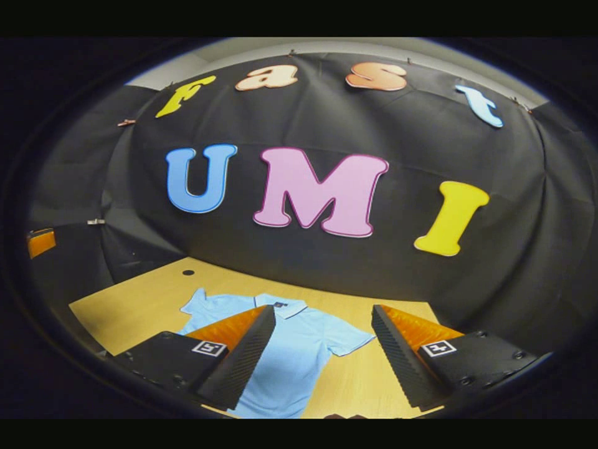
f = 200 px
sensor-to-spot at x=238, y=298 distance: 25.1 inches
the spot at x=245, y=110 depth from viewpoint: 21.7 inches
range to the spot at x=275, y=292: 29.0 inches
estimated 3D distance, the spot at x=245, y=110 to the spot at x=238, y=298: 28.7 inches
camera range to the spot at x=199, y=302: 21.8 inches
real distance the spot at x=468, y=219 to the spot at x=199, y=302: 37.6 inches
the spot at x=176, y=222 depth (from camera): 27.8 inches
